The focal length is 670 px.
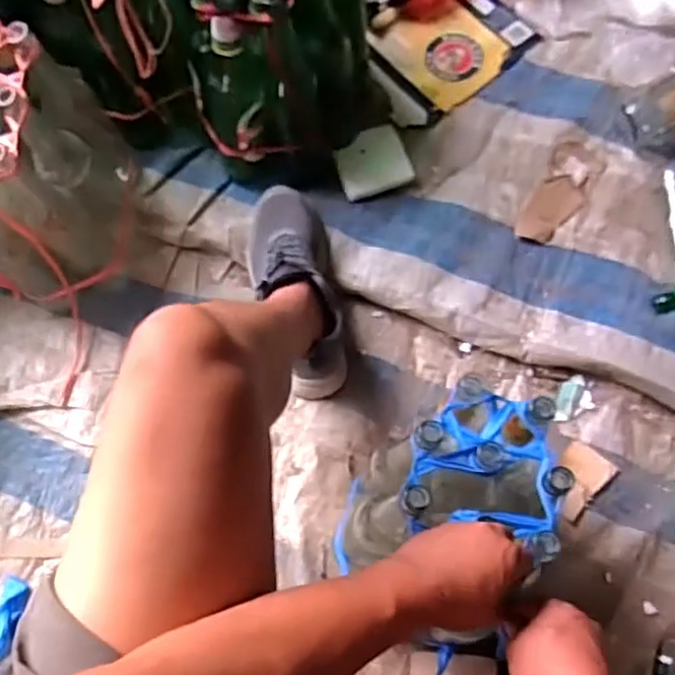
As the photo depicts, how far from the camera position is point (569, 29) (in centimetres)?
115.4

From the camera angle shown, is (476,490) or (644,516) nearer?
(476,490)

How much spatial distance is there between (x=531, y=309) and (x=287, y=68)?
0.430 metres

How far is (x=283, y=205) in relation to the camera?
0.929m

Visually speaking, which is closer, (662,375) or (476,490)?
(476,490)

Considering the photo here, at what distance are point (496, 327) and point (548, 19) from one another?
1.659 feet

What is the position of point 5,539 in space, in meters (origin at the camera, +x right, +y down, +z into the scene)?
(-0.431, 0.262, 0.814)

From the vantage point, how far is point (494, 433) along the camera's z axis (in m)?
0.652

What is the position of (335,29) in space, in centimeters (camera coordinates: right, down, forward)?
(-0.6, -35.1, 91.4)

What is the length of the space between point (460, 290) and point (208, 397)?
1.984 ft

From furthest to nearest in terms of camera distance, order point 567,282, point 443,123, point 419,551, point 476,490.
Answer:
1. point 443,123
2. point 567,282
3. point 476,490
4. point 419,551

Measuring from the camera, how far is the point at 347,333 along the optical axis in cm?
94.8

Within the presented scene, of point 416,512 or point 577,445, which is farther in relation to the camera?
point 577,445

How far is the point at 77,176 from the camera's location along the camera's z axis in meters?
0.875

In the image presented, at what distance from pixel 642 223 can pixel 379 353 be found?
0.408 meters

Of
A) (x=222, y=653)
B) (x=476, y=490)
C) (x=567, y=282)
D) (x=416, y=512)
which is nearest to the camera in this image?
(x=222, y=653)

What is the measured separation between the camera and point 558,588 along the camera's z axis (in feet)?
2.637

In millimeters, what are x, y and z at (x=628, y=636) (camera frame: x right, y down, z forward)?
(369, 379, 805)

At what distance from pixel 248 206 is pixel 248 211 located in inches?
0.43

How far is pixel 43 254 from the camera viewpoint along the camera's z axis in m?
0.870

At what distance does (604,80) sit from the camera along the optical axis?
1.120 m

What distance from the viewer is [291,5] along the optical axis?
0.841m

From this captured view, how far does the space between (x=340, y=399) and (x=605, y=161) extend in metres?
0.515
